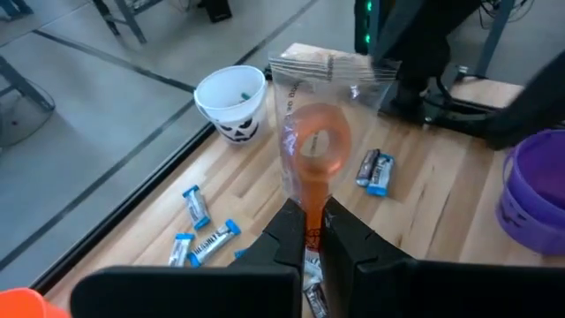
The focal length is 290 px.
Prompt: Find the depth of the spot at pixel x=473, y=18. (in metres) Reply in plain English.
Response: Measured from the camera, the spot at pixel x=473, y=18 is 2.235m away.

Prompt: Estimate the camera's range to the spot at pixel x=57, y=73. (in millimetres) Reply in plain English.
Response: The spot at pixel x=57, y=73 sits 3033mm from the camera.

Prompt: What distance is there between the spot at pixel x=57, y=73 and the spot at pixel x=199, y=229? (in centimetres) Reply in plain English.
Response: The estimated distance from the spot at pixel x=199, y=229 to the spot at pixel x=57, y=73 is 356.0cm.

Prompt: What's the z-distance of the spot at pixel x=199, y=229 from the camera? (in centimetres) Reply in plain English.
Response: The depth of the spot at pixel x=199, y=229 is 51.4cm.

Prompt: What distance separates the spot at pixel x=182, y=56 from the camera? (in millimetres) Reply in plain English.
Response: Relative to the camera, the spot at pixel x=182, y=56 sits at a depth of 2827mm.

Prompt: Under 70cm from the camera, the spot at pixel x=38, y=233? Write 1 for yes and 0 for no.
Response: 0

